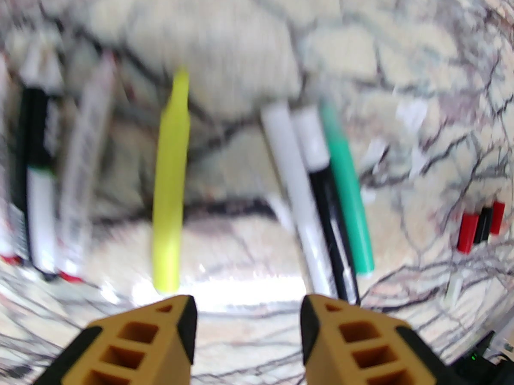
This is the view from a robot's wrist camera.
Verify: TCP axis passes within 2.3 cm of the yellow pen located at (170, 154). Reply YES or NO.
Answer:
NO
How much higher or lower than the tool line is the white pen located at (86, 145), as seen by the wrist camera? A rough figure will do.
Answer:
About 3 cm up.
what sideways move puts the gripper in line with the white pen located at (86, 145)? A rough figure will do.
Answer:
About 7 cm to the left.
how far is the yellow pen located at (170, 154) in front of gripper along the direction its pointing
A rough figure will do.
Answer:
Roughly 6 cm ahead of the tips.
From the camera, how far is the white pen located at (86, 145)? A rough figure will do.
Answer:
Estimated at 12 cm.
